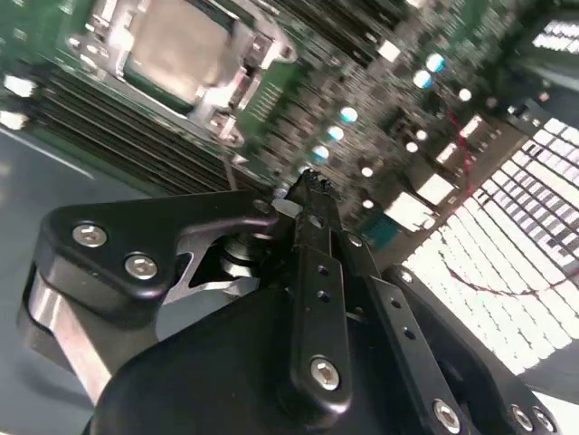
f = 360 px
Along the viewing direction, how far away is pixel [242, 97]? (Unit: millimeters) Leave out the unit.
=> 193
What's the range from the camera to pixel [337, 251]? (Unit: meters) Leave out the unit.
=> 0.117
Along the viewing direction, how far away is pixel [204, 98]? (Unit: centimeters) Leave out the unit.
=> 19.1
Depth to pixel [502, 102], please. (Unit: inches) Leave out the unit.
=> 7.4
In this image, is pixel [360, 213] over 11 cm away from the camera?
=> yes
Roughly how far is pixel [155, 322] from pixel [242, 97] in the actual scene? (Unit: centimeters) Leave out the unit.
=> 14.8
